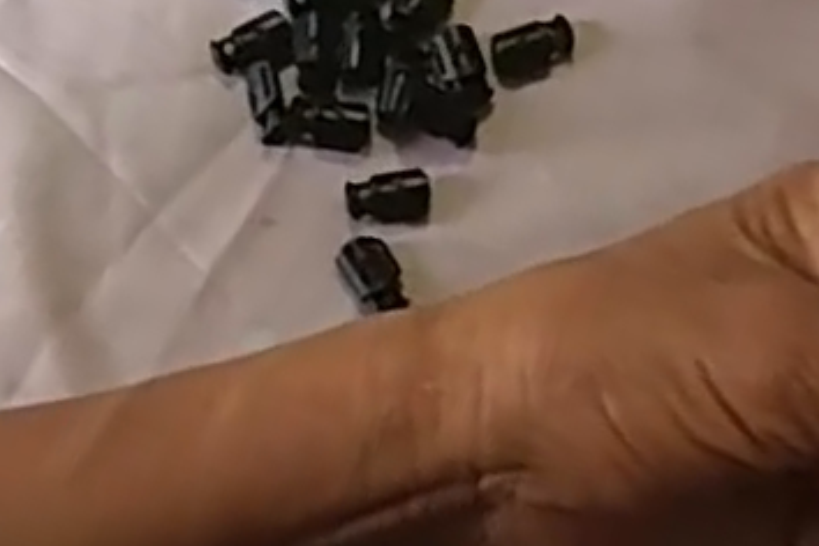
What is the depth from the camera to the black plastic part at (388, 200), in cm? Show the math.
Opposite edges: (345, 203), (431, 194)
True size across the view ≈ 2.2 cm
Apparent size = √((431 − 345)² + (203 − 194)²) = 86 px
Focal length ≈ 1450 px
Depth = focal length × true size ÷ apparent size = 1450 × 2.2 ÷ 86 = 37.1 cm
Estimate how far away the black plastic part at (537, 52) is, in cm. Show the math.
Opposite edges: (490, 66), (575, 37)
True size across the view ≈ 2.3 cm
Apparent size = √((575 − 490)² + (66 − 37)²) = 90 px
Depth = focal length × true size ÷ apparent size = 1450 × 2.3 ÷ 90 = 37.1 cm
